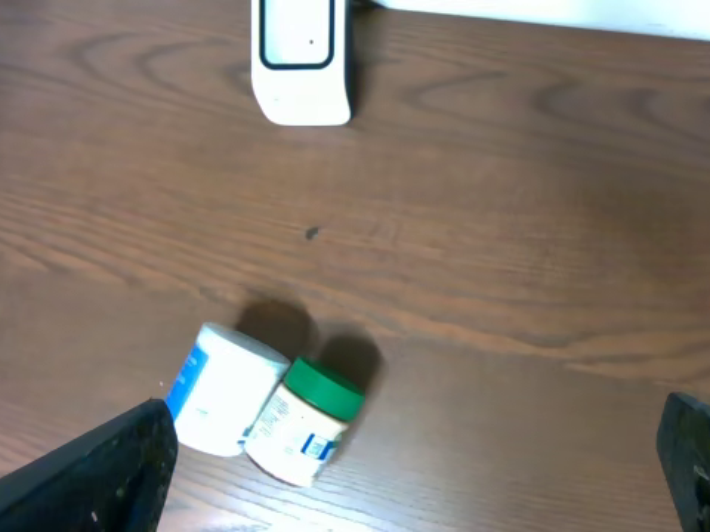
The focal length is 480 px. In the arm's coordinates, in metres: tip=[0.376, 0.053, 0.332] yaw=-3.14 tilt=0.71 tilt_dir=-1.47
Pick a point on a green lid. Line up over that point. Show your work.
Green lid: at (329, 392)
Going straight down, the gripper lands at: (443, 411)
Gap right in the picture ≈ -0.089 m
Gap up in the picture ≈ 0.014 m
Picture right, in the arm's axes = (cos(yaw), sin(yaw)) = (cos(-3.14), sin(-3.14)) = (-1.000, -0.002)
Picture up, in the arm's axes = (-sin(yaw), cos(yaw)) = (0.002, -1.000)
Move = gap right × picture right + gap up × picture up = -0.089 × (-1.000, -0.002) + 0.014 × (0.002, -1.000) = (0.089, -0.014) m
Target = tip + move = (0.376, 0.053) + (0.089, -0.014) = (0.465, 0.039) m
Distance to move = √(0.089² + (-0.014)²) = 0.090 m
Lined up already (within 0.02 m)? 0.090 ≥ 0.02, so no
